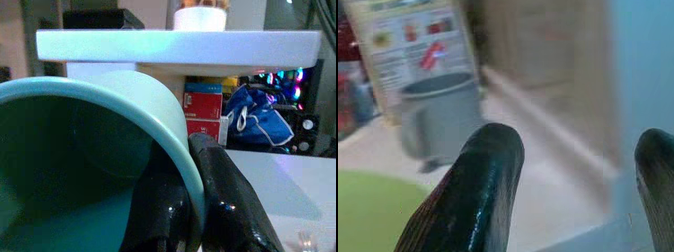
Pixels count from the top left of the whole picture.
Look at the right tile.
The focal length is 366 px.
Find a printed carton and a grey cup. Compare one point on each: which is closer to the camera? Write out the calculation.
Printed carton: at (402, 32), depth ≈ 49.3 cm
Grey cup: at (442, 112), depth ≈ 35.9 cm
Comparison: 35.9 < 49.3
Closer: grey cup
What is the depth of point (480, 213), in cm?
6.3
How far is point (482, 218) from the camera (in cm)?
6.3
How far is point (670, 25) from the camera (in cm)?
23.0
